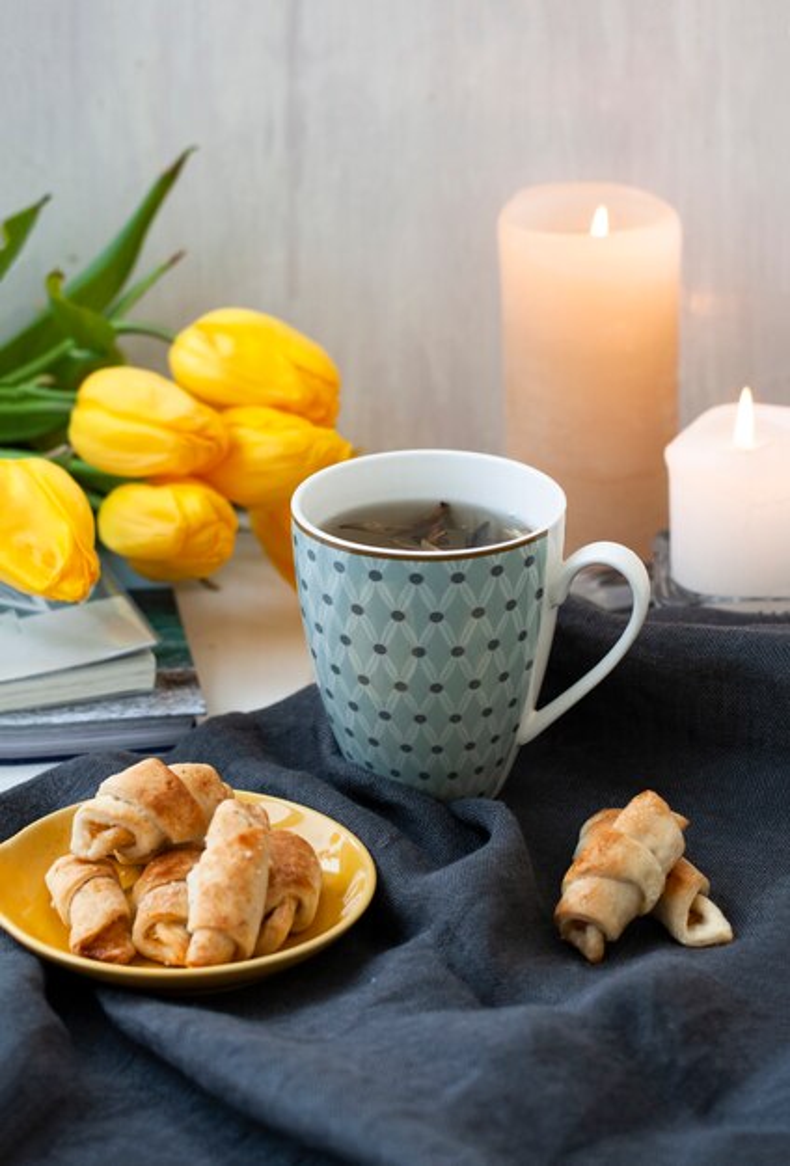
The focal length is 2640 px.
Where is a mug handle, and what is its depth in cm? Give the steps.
Pixel: (615, 650)
Opposite edges: (524, 744), (625, 546)
Apparent size = sqrt((625 - 524)^2 + (744 - 546)^2) = 222 px
Physical size: about 7.1 cm
Depth = focal length * physical size / apparent size = 2640 * 7.1 / 222 = 84.4 cm
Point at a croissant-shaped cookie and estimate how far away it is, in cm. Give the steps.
Pixel: (619, 872)
Opposite edges: (572, 943), (666, 803)
Apparent size = sqrt((666 - 572)^2 + (943 - 803)^2) = 169 px
Physical size: about 5.0 cm
Depth = focal length * physical size / apparent size = 2640 * 5.0 / 169 = 78.1 cm
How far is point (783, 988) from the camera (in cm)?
75.9
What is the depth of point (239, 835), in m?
0.763
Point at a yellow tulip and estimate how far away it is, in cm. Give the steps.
Pixel: (256, 366)
Opposite edges: (176, 341), (338, 390)
Apparent size = sqrt((338 - 176)^2 + (390 - 341)^2) = 169 px
Physical size: about 6.4 cm
Depth = focal length * physical size / apparent size = 2640 * 6.4 / 169 = 100.0 cm
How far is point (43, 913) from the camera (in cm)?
78.2
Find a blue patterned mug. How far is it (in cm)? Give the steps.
Pixel: (440, 617)
Opposite edges: (433, 449), (451, 796)
Apparent size = sqrt((451 - 433)^2 + (796 - 449)^2) = 347 px
Physical size: about 11.0 cm
Depth = focal length * physical size / apparent size = 2640 * 11.0 / 347 = 83.7 cm
